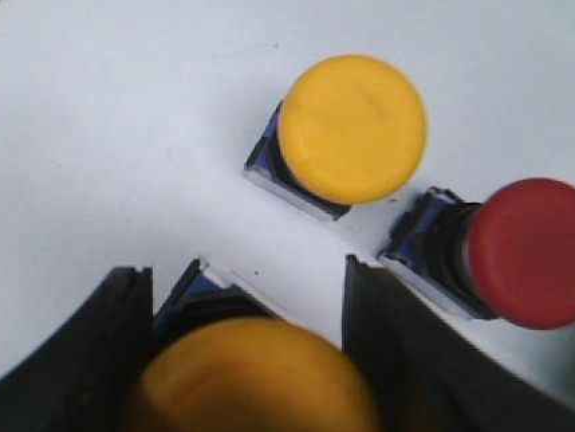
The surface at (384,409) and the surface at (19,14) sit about 0.189 metres from each other.
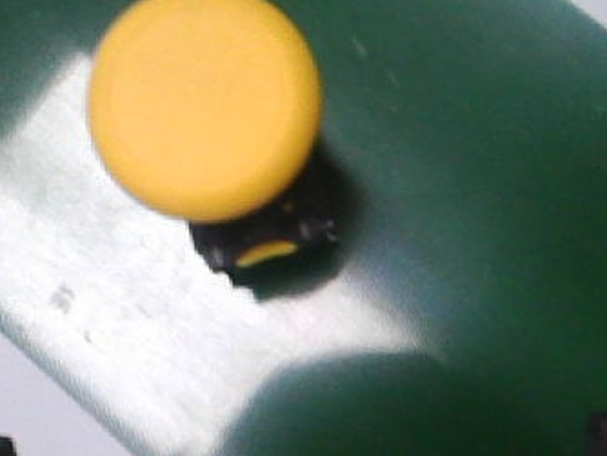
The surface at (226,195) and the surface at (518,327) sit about 0.090 metres from each other.
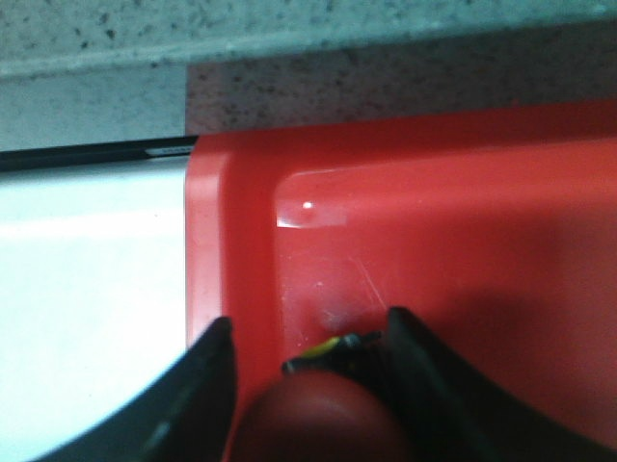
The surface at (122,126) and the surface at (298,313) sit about 0.087 metres from each other.
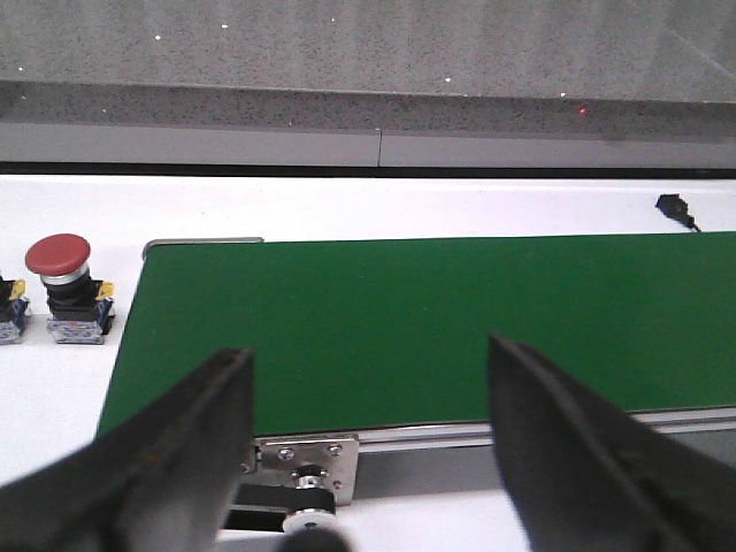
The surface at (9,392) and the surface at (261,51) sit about 0.386 metres from each other.
